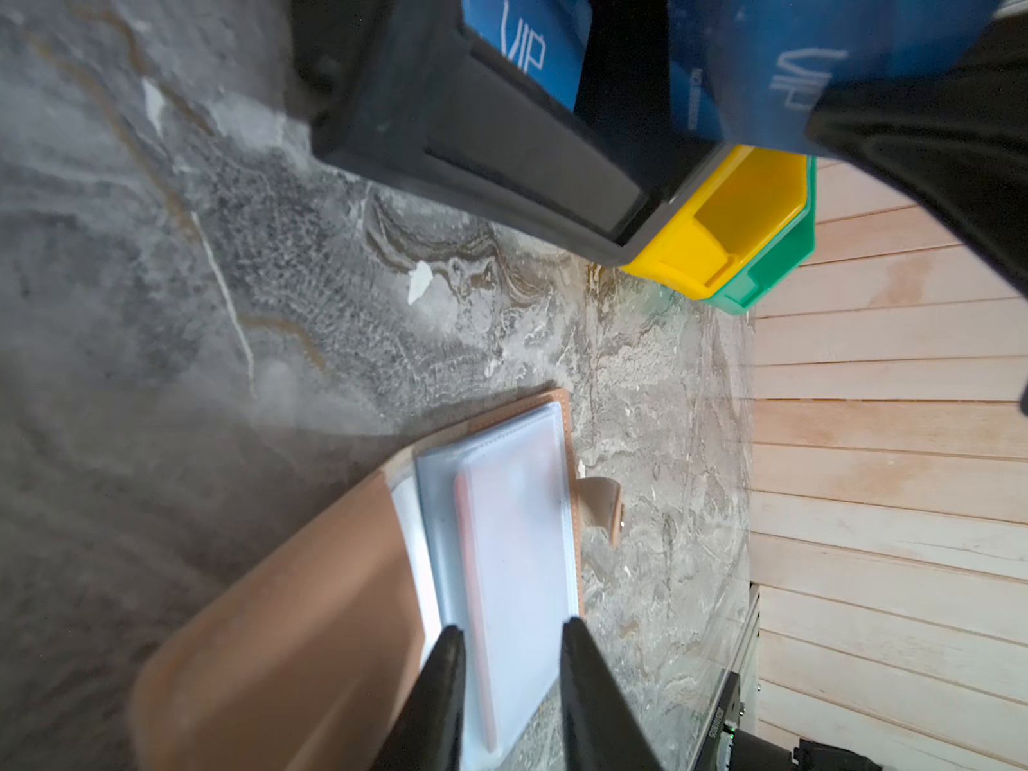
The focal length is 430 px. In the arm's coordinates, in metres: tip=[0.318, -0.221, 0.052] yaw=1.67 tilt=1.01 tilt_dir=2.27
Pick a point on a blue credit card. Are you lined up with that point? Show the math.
Blue credit card: pixel (535, 30)
Where the gripper would land if it went straight down: (425, 615)
Gap right in the picture ~ 0.028 m
Gap up in the picture ~ 0.154 m
Picture right, in the arm's axes = (cos(yaw), sin(yaw)) = (cos(1.67), sin(1.67)) = (-0.099, 0.995)
Picture up, in the arm's axes = (-sin(yaw), cos(yaw)) = (-0.995, -0.099)
Move = gap right * picture right + gap up * picture up = 0.028 * (-0.099, 0.995) + 0.154 * (-0.995, -0.099) = (-0.156, 0.013) m
New position = tip + move = (0.318, -0.221) + (-0.156, 0.013) = (0.162, -0.208) m
Distance to move = sqrt((-0.156)**2 + 0.013**2) = 0.157 m
Lined up (within 0.02 m)? 0.157 >= 0.02, so no
